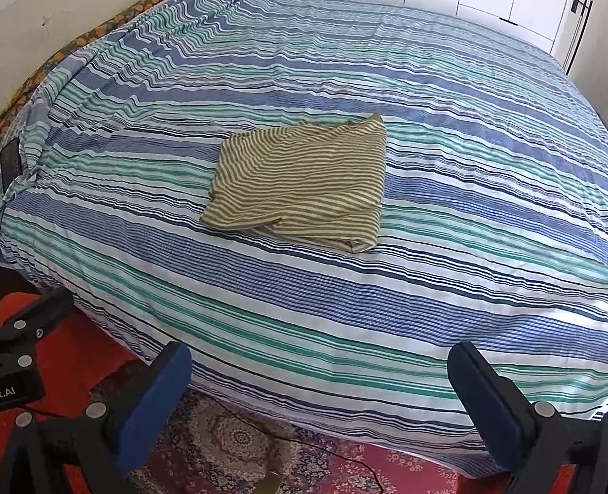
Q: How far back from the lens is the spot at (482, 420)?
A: From the lens, the spot at (482, 420) is about 79 mm away.
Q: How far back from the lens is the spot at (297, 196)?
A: From the lens, the spot at (297, 196) is about 384 mm away.
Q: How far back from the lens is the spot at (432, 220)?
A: From the lens, the spot at (432, 220) is about 380 mm away.
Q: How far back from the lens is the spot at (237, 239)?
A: From the lens, the spot at (237, 239) is about 378 mm away.
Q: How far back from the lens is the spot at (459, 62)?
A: From the lens, the spot at (459, 62) is about 701 mm away.
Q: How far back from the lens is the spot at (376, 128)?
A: From the lens, the spot at (376, 128) is about 466 mm away.
